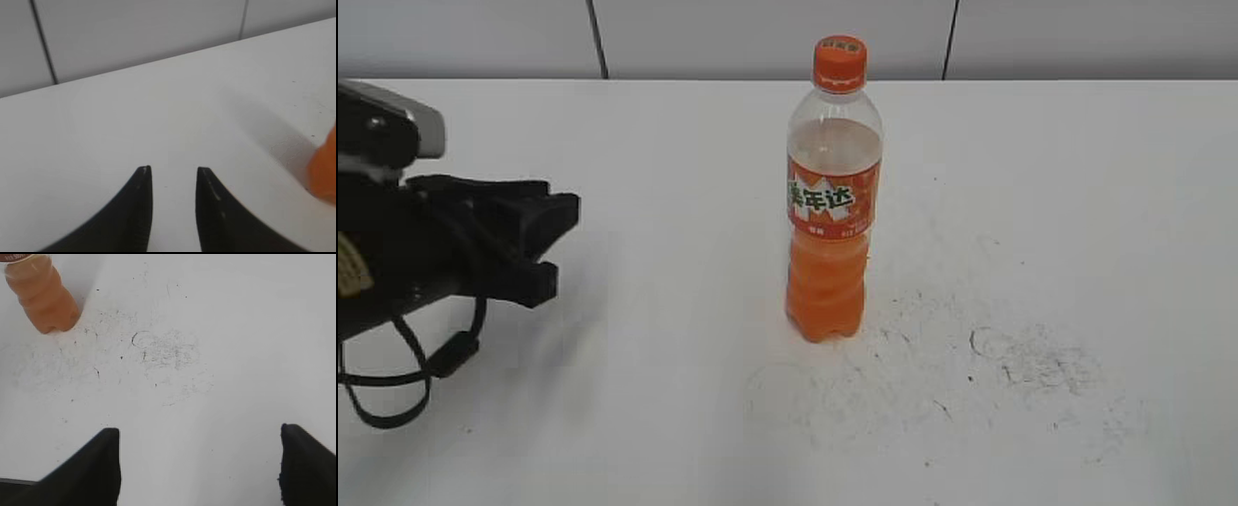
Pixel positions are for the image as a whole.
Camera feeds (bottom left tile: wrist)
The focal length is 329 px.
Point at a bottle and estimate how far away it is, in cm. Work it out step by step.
Location: (38, 287)
Endpoints: (12, 290), (55, 268)
Size in the image = √((55 - 12)² + (290 - 268)²) = 48 px
Actual size ≈ 5.3 cm
Depth = focal length × actual size / size in the image = 329 × 5.3 / 48 = 36.3 cm
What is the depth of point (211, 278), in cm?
49.4
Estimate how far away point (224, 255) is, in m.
0.522
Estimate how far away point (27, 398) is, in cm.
38.7
